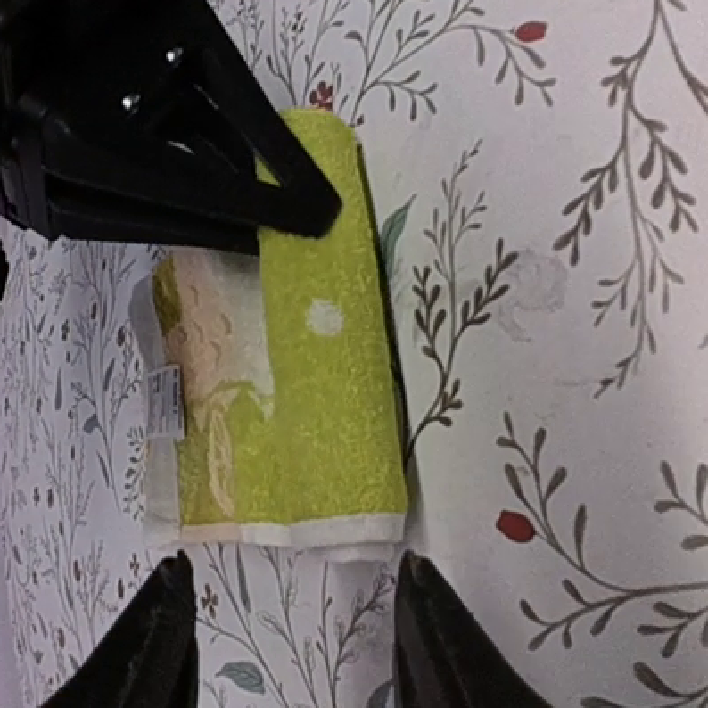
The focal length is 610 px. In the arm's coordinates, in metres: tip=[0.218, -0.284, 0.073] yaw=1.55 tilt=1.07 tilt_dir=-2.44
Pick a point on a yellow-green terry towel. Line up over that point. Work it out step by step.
Yellow-green terry towel: pixel (284, 457)
Where the gripper would land: (511, 531)
Offset right in the picture ≈ -0.048 m
Offset up in the picture ≈ 0.020 m
Picture right, in the arm's axes = (cos(yaw), sin(yaw)) = (cos(1.55), sin(1.55)) = (0.021, 1.000)
Picture up, in the arm's axes = (-sin(yaw), cos(yaw)) = (-1.000, 0.021)
Move = offset right × picture right + offset up × picture up = -0.048 × (0.021, 1.000) + 0.020 × (-1.000, 0.021) = (-0.021, -0.048) m
New position = tip + move = (0.218, -0.284) + (-0.021, -0.048) = (0.197, -0.332) m
Length of the move = √((-0.021)² + (-0.048)²) = 0.052 m
Lined up already (within 0.02 m)? 0.052 ≥ 0.02, so no
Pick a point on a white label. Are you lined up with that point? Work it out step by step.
White label: pixel (164, 382)
Where the gripper would land: (511, 531)
Offset right in the picture ≈ -0.159 m
Offset up in the picture ≈ 0.049 m
Picture right, in the arm's axes = (cos(yaw), sin(yaw)) = (cos(1.55), sin(1.55)) = (0.021, 1.000)
Picture up, in the arm's axes = (-sin(yaw), cos(yaw)) = (-1.000, 0.021)
Move = offset right × picture right + offset up × picture up = -0.159 × (0.021, 1.000) + 0.049 × (-1.000, 0.021) = (-0.052, -0.158) m
New position = tip + move = (0.218, -0.284) + (-0.052, -0.158) = (0.166, -0.442) m
Length of the move = √((-0.052)² + (-0.158)²) = 0.166 m
Lined up (within 0.02 m)? 0.166 ≥ 0.02, so no
